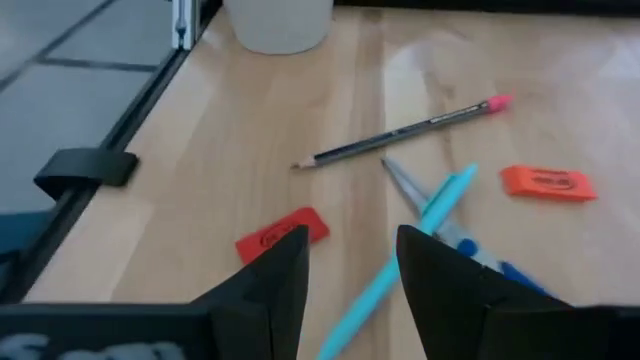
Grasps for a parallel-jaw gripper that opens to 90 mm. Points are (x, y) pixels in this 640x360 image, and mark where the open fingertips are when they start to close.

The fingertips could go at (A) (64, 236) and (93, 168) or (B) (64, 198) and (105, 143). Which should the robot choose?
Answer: B

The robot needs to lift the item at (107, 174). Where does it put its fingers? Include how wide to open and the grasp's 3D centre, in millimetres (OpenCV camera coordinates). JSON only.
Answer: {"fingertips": [[68, 198], [105, 143]], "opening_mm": 47, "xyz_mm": [-155, -8, 213]}

